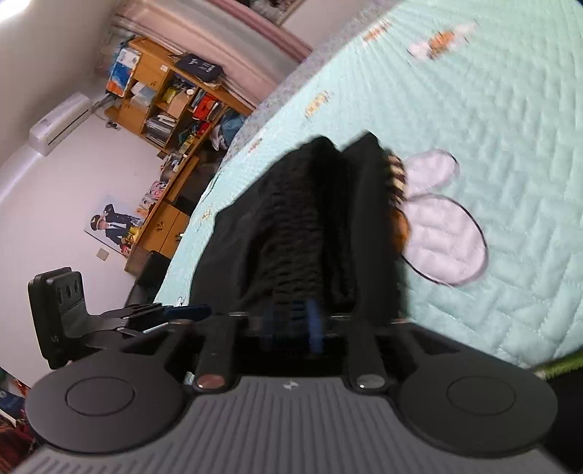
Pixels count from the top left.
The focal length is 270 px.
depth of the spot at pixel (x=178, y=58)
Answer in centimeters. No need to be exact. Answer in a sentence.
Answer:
Along the camera's viewing axis, the spot at pixel (x=178, y=58) is 203 cm out.
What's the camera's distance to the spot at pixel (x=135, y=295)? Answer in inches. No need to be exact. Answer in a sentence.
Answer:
Seen from the camera, the spot at pixel (x=135, y=295) lies at a depth of 67 in.
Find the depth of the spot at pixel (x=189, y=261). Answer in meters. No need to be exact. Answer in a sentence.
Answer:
The spot at pixel (x=189, y=261) has a depth from the camera of 0.82 m.
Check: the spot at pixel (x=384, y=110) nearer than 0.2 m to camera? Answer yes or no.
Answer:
no
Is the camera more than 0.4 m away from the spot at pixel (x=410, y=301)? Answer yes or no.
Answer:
no
